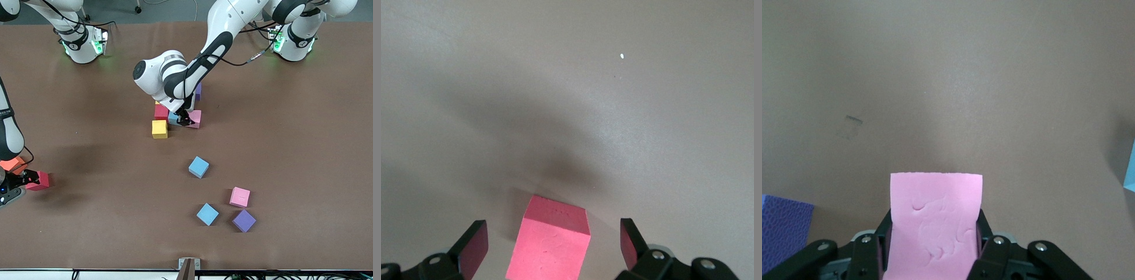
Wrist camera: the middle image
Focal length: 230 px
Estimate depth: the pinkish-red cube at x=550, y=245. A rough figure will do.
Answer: Around 19 cm
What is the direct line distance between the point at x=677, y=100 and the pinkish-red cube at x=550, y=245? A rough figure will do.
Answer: Around 19 cm
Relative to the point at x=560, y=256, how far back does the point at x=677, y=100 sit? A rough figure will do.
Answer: Around 4 cm
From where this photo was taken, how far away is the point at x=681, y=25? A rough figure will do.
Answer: Around 23 cm
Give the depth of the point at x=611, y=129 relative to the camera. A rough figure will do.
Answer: Around 24 cm
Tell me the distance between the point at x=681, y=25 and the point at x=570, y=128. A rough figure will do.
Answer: Around 15 cm
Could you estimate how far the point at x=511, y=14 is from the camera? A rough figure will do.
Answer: Around 23 cm
